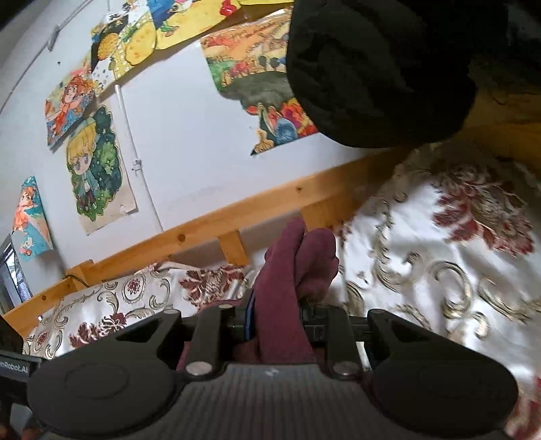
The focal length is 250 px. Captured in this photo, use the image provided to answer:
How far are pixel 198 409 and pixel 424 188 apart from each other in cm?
37.3

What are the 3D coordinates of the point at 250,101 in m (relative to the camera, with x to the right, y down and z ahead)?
(-0.054, -0.313, 0.526)

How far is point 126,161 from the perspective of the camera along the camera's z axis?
1.942 feet

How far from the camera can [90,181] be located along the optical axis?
24.28 inches

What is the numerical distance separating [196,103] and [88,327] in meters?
0.576

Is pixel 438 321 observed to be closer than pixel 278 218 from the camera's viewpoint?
Yes

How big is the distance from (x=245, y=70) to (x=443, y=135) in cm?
46.7

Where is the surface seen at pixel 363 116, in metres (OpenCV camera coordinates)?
(0.100, -0.132, 0.244)

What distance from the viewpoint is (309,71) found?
25.3 centimetres

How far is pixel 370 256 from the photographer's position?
0.335 m

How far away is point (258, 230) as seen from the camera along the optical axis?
54.4 cm

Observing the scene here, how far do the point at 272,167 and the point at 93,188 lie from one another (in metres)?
0.556

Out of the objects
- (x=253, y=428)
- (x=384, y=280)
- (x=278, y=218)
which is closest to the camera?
(x=253, y=428)

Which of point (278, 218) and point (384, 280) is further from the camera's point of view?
point (278, 218)

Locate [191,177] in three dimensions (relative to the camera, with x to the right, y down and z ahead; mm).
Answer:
(-202, -142, 587)

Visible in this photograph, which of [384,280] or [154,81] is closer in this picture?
[384,280]

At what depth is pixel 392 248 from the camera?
31.2 centimetres

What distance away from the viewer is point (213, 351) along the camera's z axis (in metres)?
0.062

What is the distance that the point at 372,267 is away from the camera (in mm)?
321

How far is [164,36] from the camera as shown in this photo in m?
0.483

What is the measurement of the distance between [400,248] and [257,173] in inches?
14.62

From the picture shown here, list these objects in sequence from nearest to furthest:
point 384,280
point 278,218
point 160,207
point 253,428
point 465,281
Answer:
point 253,428 < point 465,281 < point 384,280 < point 278,218 < point 160,207

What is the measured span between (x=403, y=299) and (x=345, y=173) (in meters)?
0.297
